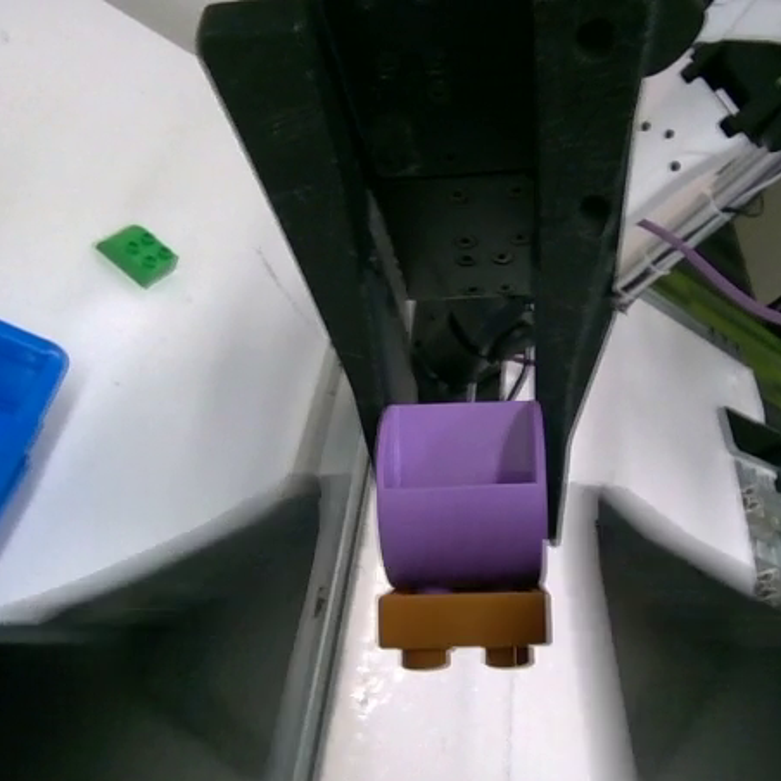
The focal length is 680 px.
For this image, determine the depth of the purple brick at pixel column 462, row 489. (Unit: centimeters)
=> 12.8
